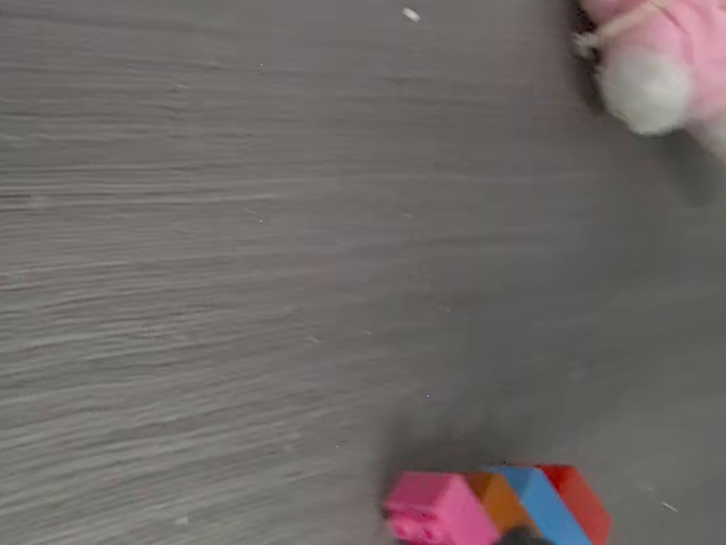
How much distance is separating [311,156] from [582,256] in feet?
0.67

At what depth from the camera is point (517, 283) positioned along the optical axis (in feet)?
1.41

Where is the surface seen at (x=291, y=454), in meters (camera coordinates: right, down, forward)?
(-0.032, 0.070, 0.299)

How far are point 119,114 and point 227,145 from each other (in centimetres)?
5.4

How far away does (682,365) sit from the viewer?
0.52 m

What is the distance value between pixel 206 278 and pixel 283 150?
0.256 ft

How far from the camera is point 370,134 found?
37.6 centimetres

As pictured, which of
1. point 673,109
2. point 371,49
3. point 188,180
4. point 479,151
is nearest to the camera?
point 188,180

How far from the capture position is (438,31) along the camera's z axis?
1.437 ft

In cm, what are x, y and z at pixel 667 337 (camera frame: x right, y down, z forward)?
(17.9, 3.4, 51.8)

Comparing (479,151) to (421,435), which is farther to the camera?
(479,151)

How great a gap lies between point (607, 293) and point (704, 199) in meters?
0.17

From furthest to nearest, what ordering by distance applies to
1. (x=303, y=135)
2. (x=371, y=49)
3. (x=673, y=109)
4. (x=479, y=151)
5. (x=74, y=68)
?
(x=673, y=109) → (x=479, y=151) → (x=371, y=49) → (x=303, y=135) → (x=74, y=68)

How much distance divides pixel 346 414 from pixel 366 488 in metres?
0.03

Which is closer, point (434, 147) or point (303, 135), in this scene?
point (303, 135)

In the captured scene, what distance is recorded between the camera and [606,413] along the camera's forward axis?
45.3 cm

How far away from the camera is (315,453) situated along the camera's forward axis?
0.31 metres

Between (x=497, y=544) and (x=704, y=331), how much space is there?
0.47 meters

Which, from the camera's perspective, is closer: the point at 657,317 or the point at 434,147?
the point at 434,147

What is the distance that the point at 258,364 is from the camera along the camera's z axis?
297 mm

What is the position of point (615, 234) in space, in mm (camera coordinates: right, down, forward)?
(150, -27, 508)

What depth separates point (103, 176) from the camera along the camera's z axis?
26.3 cm

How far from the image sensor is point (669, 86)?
49.4 centimetres
